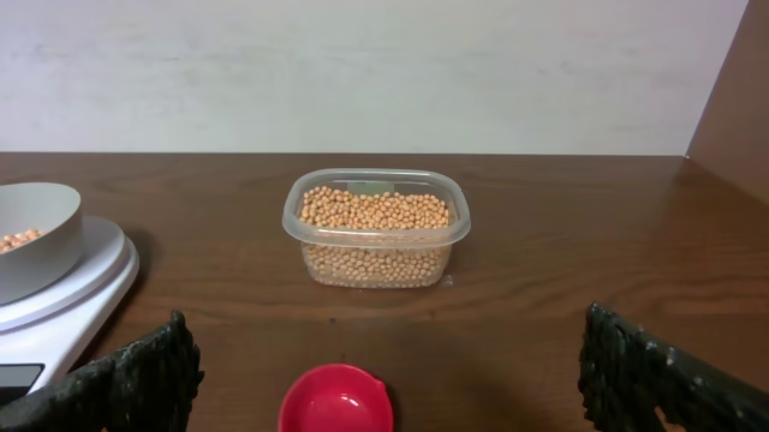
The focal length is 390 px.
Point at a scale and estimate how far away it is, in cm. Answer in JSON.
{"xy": [52, 322], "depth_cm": 27.3}
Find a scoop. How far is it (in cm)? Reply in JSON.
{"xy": [334, 401], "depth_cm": 23.9}
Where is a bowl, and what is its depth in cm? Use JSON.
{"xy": [39, 204], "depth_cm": 32.2}
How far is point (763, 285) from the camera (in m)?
0.367
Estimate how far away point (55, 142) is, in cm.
56.6
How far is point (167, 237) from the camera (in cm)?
40.7
